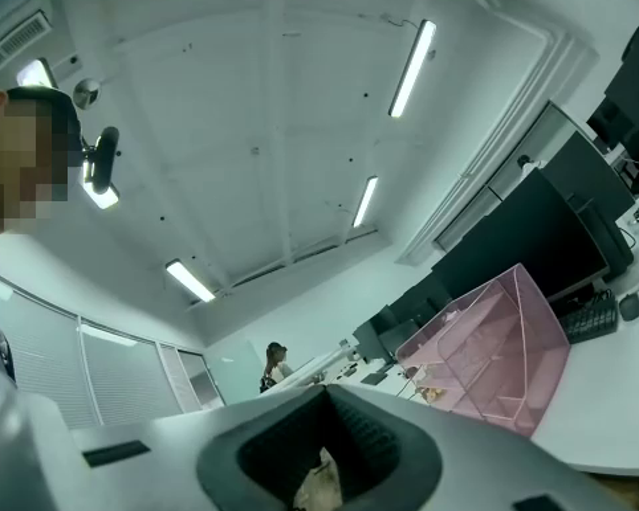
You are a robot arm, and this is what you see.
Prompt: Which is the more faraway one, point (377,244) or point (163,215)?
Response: point (377,244)

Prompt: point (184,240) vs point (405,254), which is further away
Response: point (405,254)

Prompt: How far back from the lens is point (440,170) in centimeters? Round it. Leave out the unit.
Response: 303

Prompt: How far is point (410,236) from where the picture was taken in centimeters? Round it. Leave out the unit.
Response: 422

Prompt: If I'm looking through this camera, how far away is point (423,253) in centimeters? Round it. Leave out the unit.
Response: 424

